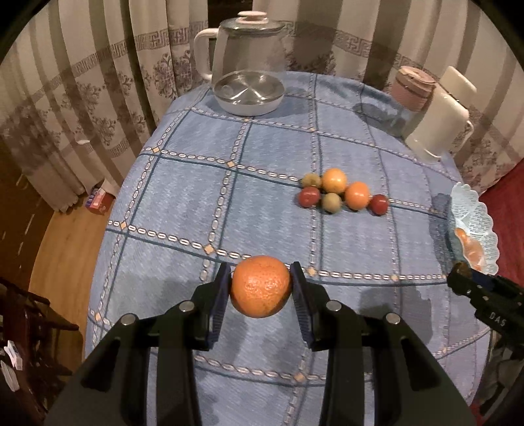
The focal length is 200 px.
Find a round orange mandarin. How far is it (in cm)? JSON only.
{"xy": [260, 285], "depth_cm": 9.4}
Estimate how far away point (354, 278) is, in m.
0.23
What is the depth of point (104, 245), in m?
0.22
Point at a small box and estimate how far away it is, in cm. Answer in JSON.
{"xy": [98, 200], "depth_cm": 98.4}
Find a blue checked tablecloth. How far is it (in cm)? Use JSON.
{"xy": [196, 183], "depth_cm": 26.8}
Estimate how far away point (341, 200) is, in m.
0.28
